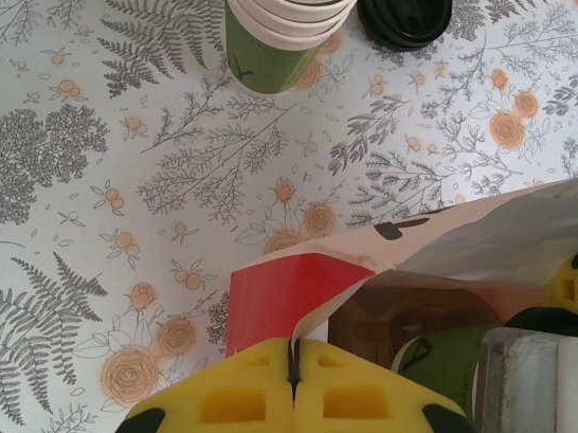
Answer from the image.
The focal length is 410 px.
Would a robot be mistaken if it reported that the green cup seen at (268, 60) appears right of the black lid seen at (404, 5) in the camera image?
Yes
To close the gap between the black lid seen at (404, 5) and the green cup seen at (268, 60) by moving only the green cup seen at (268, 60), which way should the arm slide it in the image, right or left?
Right
